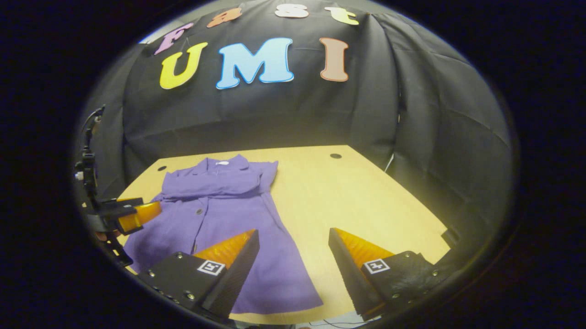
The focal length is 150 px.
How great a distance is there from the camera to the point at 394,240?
220mm

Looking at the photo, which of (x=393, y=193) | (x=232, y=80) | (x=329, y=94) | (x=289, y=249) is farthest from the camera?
(x=329, y=94)

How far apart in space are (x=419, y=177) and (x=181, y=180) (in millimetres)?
992

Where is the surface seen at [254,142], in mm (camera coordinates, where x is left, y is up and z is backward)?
(189, 141, -680)

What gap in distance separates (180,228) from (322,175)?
44.0cm

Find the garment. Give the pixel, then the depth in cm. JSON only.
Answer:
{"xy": [219, 205], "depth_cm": 31.0}

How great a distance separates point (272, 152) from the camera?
0.662 m

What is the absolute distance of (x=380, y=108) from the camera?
0.616 metres

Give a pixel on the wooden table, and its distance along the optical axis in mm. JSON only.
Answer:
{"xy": [366, 197], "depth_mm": 363}

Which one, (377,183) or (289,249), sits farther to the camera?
(377,183)

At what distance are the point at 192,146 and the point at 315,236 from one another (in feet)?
2.393

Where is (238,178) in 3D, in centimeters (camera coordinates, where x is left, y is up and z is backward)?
(15.4, -3.1, -38.8)

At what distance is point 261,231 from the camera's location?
0.255 metres

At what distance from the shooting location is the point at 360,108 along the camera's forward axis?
648mm

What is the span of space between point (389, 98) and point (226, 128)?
84.6 centimetres

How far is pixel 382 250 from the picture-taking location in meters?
0.083

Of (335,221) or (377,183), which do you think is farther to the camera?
(377,183)

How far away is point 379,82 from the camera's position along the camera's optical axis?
1.786 ft

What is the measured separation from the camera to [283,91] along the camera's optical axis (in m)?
0.566
